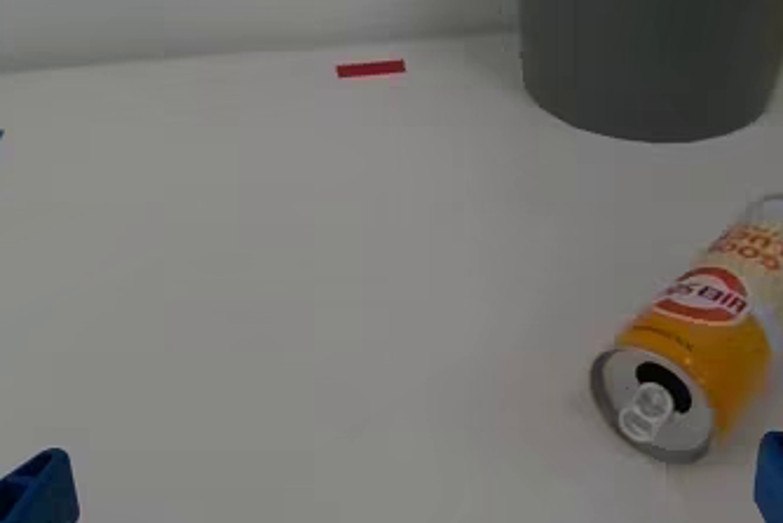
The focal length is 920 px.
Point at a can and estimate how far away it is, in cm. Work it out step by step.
Pixel: (690, 367)
Endpoints: (677, 279), (770, 372)
Size in the image = sqrt((770 - 677)^2 + (372 - 279)^2) = 132 px
Physical size ≈ 5.0 cm
Depth = focal length * physical size / size in the image = 920 * 5.0 / 132 = 34.8 cm
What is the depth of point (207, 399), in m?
0.37
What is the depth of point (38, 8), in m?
0.61
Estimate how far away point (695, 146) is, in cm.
53.3
